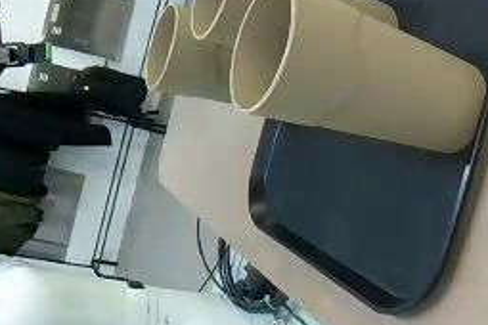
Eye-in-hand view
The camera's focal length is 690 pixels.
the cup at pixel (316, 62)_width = 7.4 centimeters
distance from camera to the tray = 55.2 centimeters
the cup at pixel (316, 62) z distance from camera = 38.3 centimeters
